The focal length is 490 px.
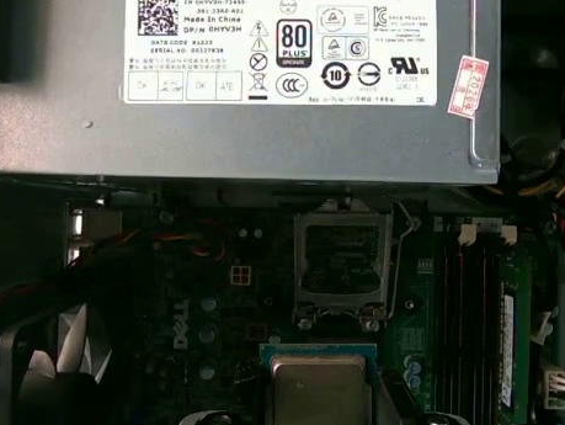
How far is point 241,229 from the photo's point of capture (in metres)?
0.257

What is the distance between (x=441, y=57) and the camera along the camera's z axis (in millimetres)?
118

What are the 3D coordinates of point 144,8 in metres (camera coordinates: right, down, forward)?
(-0.034, -0.051, 0.120)

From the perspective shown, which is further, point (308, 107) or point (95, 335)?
point (95, 335)

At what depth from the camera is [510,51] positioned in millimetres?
268

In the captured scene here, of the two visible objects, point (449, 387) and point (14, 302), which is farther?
point (449, 387)

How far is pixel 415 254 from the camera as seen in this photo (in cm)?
26.1

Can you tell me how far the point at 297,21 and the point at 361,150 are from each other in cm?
3.6

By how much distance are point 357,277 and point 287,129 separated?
0.492 feet

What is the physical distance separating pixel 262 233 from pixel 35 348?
0.140 meters

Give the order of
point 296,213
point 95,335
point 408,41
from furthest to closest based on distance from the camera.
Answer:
point 296,213
point 95,335
point 408,41

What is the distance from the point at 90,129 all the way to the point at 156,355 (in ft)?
0.572

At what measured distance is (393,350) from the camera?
0.859 feet

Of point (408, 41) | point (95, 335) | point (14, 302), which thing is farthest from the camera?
point (95, 335)

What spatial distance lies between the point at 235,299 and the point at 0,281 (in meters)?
0.120

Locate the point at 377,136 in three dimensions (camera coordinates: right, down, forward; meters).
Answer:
(0.023, -0.019, 0.119)

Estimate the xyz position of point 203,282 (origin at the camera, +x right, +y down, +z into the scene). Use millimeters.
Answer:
(-42, 37, 262)

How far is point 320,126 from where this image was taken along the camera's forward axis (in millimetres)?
119

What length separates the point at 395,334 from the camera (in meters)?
0.262

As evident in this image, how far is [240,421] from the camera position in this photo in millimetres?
109

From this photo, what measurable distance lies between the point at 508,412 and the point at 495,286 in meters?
0.060

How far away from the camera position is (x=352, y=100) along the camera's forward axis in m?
0.119

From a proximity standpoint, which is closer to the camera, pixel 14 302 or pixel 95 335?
pixel 14 302
